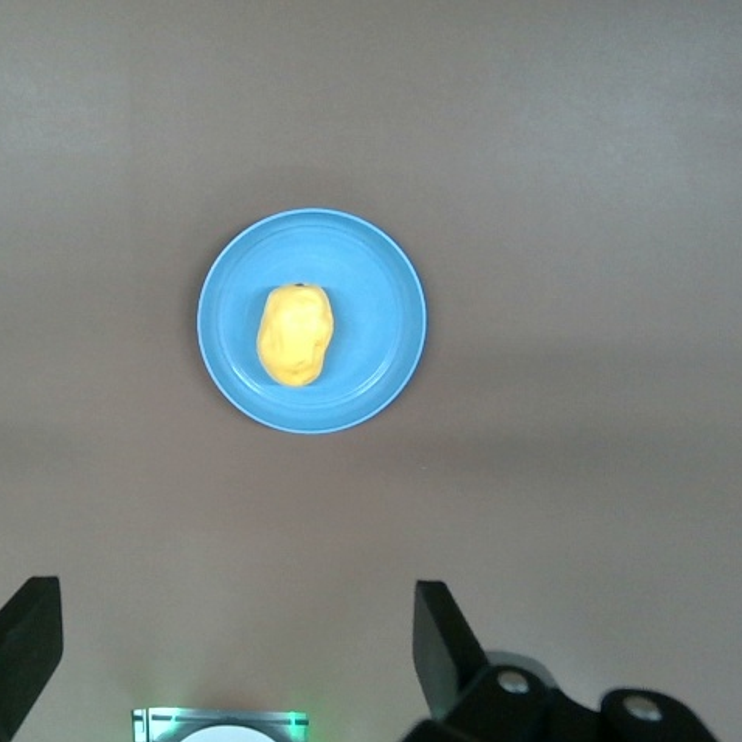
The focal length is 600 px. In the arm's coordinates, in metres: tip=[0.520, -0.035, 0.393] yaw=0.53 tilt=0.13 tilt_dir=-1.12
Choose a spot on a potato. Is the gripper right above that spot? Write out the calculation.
Potato: at (295, 334)
Where the gripper would land: (270, 341)
Error right in the image ≈ 0.020 m
Error up in the image ≈ 0.007 m
Image right, in the arm's axes = (cos(yaw), sin(yaw)) = (cos(0.53), sin(0.53)) = (0.863, 0.506)
Image up, in the arm's axes = (-sin(yaw), cos(yaw)) = (-0.506, 0.863)
Move = error right × image right + error up × image up = 0.020 × (0.863, 0.506) + 0.007 × (-0.506, 0.863) = (0.014, 0.016) m
Target = tip + move = (0.520, -0.035) + (0.014, 0.016) = (0.534, -0.019) m
Length of the move = √(0.014² + 0.016²) = 0.021 m
Lined up (within 0.02 m)? 0.021 ≥ 0.02, so no
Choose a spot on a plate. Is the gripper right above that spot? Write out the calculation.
Plate: at (381, 334)
Where the gripper would land: (270, 341)
Error right in the image ≈ 0.098 m
Error up in the image ≈ -0.001 m
Image right, in the arm's axes = (cos(yaw), sin(yaw)) = (cos(0.53), sin(0.53)) = (0.863, 0.506)
Image up, in the arm's axes = (-sin(yaw), cos(yaw)) = (-0.506, 0.863)
Move = error right × image right + error up × image up = 0.098 × (0.863, 0.506) + (-0.001) × (-0.506, 0.863) = (0.085, 0.049) m
Target = tip + move = (0.520, -0.035) + (0.085, 0.049) = (0.605, 0.014) m
Length of the move = √(0.085² + 0.049²) = 0.098 m
Lined up (within 0.02 m)? 0.098 ≥ 0.02, so no
